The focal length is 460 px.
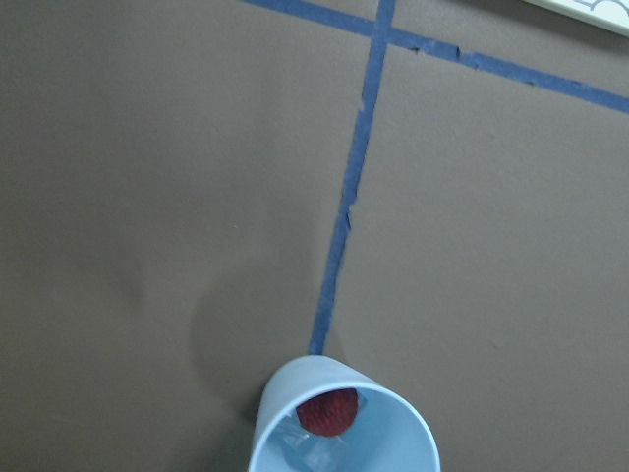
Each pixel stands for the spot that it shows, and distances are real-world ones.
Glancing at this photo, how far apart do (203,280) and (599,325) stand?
0.245m

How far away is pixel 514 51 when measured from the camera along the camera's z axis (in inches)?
10.91

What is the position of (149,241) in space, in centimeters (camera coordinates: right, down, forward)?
(-8.8, 0.1, 24.4)

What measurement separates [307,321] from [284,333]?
14 millimetres

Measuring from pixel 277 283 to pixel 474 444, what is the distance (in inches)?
6.07

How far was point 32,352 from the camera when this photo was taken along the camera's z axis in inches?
9.25

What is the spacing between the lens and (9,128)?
0.762ft

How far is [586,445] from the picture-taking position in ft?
0.941

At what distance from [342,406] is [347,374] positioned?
0.058 m

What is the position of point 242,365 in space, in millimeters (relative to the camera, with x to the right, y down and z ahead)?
(-40, 70, 252)

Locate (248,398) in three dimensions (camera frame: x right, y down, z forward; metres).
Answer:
(-0.037, 0.088, 0.252)

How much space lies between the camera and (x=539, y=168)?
11.03 inches

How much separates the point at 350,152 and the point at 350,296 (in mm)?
82

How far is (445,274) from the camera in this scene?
0.271m

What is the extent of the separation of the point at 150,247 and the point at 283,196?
0.076 meters

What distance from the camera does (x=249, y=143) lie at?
0.827 ft

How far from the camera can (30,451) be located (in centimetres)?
23.5

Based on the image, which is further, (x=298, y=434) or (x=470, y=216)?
(x=470, y=216)

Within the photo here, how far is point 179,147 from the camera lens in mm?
246

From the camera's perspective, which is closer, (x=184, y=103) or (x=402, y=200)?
(x=184, y=103)
